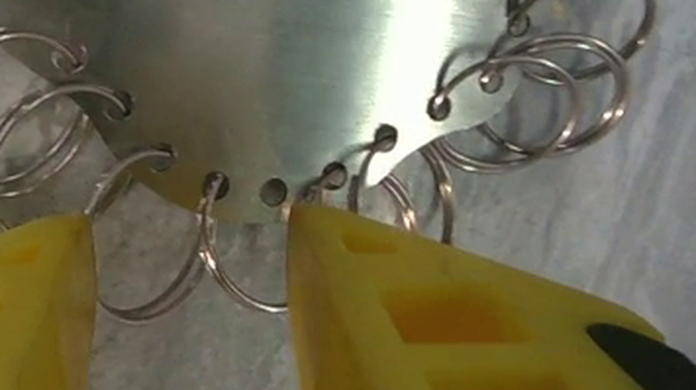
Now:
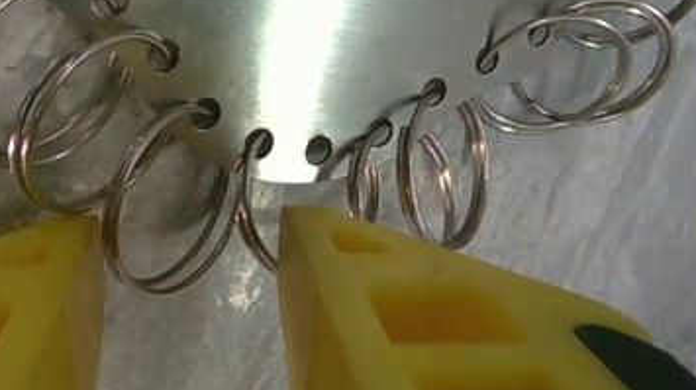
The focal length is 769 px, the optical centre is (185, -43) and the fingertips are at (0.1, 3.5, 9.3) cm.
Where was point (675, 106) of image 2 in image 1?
[676, 138]
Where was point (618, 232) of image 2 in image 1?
[629, 267]
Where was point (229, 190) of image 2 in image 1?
[194, 229]
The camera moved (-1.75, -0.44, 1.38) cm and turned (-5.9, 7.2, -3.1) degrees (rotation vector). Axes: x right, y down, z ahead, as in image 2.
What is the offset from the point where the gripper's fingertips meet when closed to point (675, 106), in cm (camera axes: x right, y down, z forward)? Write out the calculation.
Same point in image 1: (676, 138)
Lens distortion: small
Without the rotation = (676, 138) rotated by (5.9, -7.2, 3.1) degrees = (534, 68)
Parallax in x = 534 − 675 = -141 px
Pixels from centre = 534 − 185 = 349 px
Depth = (focal length × move right − pixels from centre × move ahead) ÷ parallax = (769 × (-1.75) − 349 × 1.38) ÷ (-141) = (-1345.75 − 481.62) ÷ (-141) = -1827.37 ÷ (-141) = 13.0 cm
Right of the camera = (x − centre x) × depth ÷ focal length = (675 − 185) × 13.0 ÷ 769 = 8.3 cm
Down from the camera = (y − centre y) × depth ÷ focal length = (106 − (-43)) × 13.0 ÷ 769 = 2.5 cm
Offset = (right, down, depth) − fingertips = (8.3, 2.5, 13.0) − (0.1, 3.5, 9.3) = (8.2, -1.0, 3.7) cm
If I closed now, would that point be between the fingertips? no
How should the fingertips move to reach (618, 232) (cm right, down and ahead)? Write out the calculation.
Same point in image 1: (629, 267)
Lens distortion: small
Without the rotation = (629, 267) rotated by (5.9, -7.2, 3.1) degrees = (482, 182)
Parallax in x = 482 − 618 = -136 px
Pixels from centre = 482 − 185 = 297 px
Depth = (focal length × move right − pixels from centre × move ahead) ÷ parallax = (769 × (-1.75) − 297 × 1.38) ÷ (-136) = (-1345.75 − 409.86) ÷ (-136) = -1755.61 ÷ (-136) = 12.9 cm
Right of the camera ≈ 7.4 cm
Down from the camera ≈ 4.7 cm
Offset = (right, down, depth) − fingertips = (7.4, 4.7, 12.9) − (0.1, 3.5, 9.3) = (7.3, 1.2, 3.6) cm
If I closed now, would that point be between the fingertips? no
